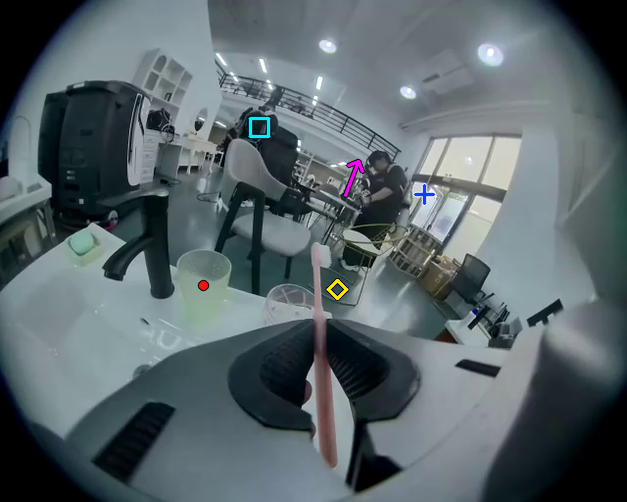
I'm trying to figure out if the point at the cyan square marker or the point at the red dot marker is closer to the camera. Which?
point at the red dot marker
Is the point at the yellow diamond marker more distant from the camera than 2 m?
No.
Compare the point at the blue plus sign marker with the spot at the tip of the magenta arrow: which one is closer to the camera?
point at the blue plus sign marker
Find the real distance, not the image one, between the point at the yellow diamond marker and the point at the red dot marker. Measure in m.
1.20
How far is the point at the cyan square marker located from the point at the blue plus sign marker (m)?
5.20
